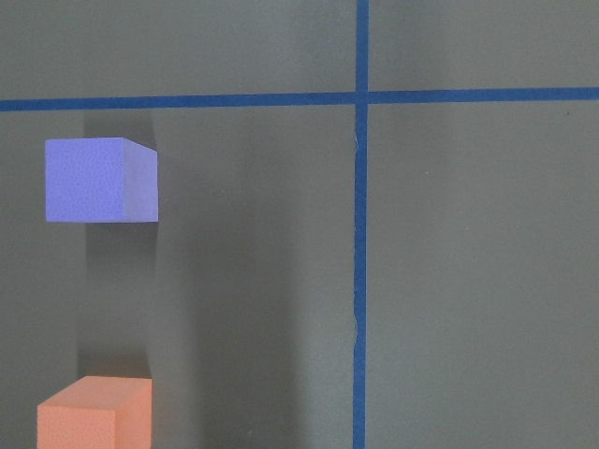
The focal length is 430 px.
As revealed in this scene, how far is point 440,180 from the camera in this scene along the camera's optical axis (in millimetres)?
356

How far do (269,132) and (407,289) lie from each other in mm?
176

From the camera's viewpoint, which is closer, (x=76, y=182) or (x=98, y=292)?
(x=76, y=182)

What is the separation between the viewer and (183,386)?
37.4cm

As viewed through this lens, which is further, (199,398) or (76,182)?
(199,398)

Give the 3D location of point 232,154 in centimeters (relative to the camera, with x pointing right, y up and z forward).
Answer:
(-5.7, 5.8, 37.0)

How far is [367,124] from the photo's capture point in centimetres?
36.1

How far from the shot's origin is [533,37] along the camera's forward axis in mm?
350

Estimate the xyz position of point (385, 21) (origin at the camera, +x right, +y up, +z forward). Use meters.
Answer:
(0.071, 0.167, 0.359)

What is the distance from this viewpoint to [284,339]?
0.37m

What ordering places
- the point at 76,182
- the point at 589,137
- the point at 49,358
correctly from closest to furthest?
1. the point at 76,182
2. the point at 589,137
3. the point at 49,358

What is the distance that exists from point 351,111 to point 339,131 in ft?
0.06

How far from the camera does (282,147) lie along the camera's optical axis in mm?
366

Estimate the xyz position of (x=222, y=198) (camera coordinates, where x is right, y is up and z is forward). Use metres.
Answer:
(-0.066, 0.021, 0.371)

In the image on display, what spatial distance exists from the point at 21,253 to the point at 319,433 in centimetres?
30.6

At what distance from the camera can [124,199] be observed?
316 mm

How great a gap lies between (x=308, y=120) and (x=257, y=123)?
0.04 m

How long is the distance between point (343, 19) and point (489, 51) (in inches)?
4.83

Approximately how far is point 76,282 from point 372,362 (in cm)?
26.7

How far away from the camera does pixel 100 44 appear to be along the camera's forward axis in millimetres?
378

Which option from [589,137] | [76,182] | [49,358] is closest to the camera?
[76,182]

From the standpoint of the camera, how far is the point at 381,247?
0.36m

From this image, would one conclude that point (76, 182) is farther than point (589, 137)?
No
